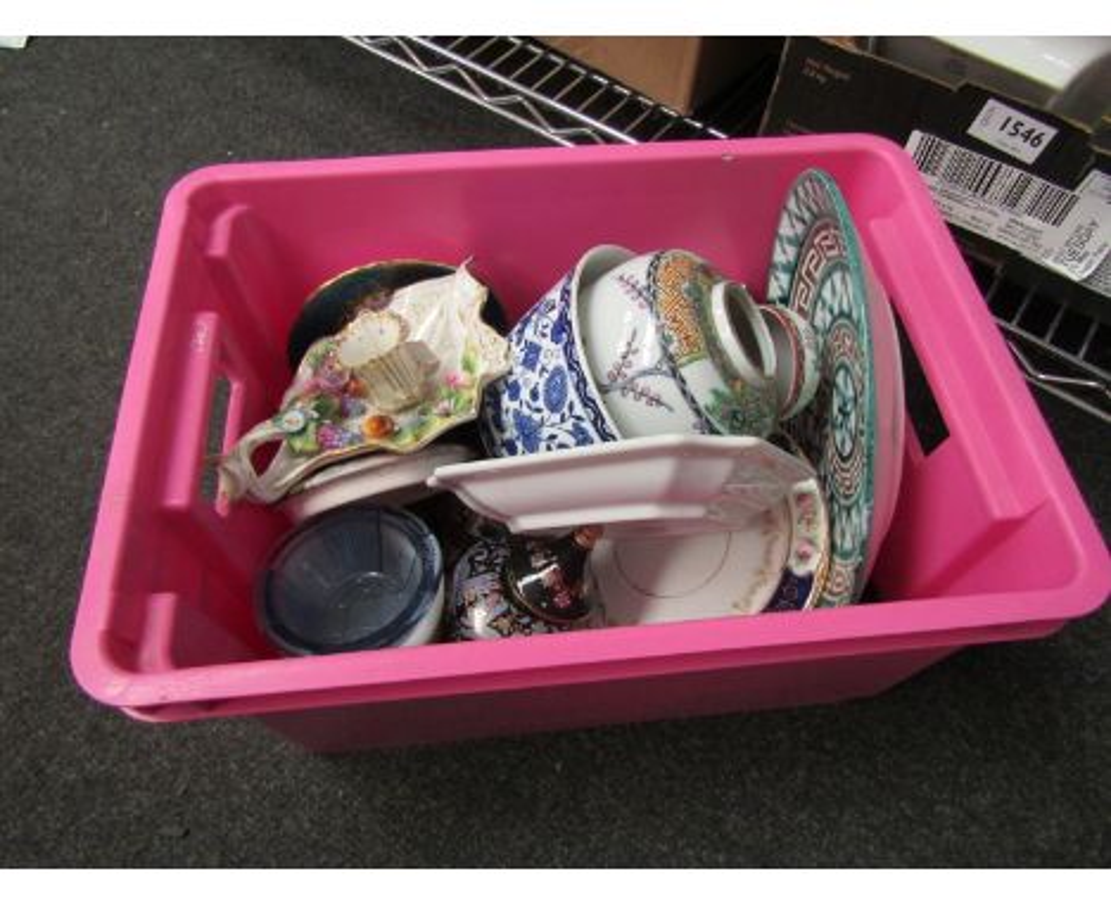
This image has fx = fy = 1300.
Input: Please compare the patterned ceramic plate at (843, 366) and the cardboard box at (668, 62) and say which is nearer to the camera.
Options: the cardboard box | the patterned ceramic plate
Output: the patterned ceramic plate
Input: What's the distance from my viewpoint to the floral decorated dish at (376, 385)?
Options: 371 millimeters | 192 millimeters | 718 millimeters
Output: 718 millimeters
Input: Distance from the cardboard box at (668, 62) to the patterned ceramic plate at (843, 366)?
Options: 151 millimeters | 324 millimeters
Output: 324 millimeters
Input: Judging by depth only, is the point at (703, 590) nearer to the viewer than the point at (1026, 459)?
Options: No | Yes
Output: No
